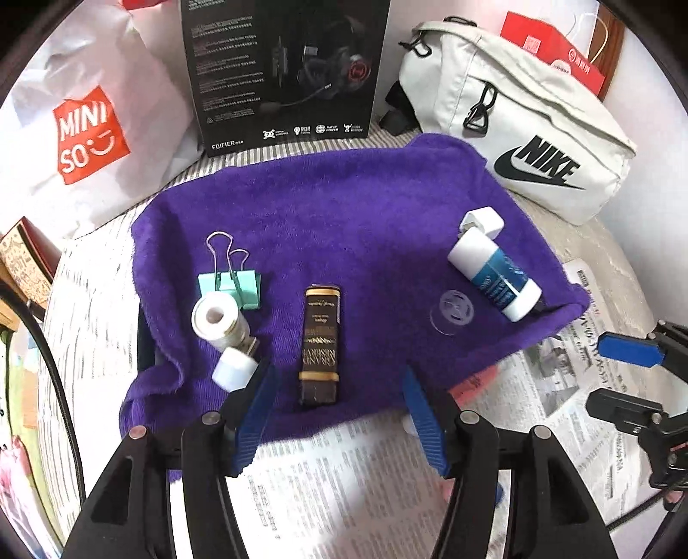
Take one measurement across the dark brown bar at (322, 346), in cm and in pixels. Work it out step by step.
Real size ≈ 2.2 cm
Endpoints: (301, 346), (338, 347)
Size in pixels = √((338 − 301)² + (347 − 346)²) = 37 px
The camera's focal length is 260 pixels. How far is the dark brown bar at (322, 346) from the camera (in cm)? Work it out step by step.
Distance = focal length × real size / size in pixels = 260 × 2.2 / 37 = 15.5 cm
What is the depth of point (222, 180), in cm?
19.7
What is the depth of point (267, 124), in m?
0.252
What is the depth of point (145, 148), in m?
0.175
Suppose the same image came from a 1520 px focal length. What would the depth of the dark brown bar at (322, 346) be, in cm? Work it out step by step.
Distance = focal length × real size / size in pixels = 1520 × 2.2 / 37 = 90.4 cm
